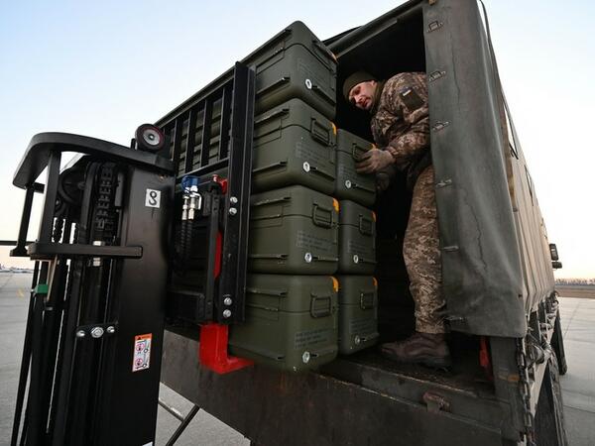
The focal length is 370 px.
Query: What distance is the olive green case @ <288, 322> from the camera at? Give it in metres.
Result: The depth is 1.48 m.
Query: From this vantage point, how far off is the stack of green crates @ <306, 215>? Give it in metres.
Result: 1.57 m or so.
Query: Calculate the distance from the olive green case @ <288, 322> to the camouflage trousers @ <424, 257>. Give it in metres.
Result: They're about 0.73 m apart.
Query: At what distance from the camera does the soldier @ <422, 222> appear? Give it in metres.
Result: Looks like 1.79 m.
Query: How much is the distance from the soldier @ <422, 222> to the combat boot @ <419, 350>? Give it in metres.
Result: Looks like 0.59 m.
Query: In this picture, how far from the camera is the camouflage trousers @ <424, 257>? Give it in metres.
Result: Somewhere near 1.75 m.
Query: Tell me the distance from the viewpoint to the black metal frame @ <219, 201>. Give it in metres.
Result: Its depth is about 1.58 m.
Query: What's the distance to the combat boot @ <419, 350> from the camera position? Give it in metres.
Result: That's 1.65 m.
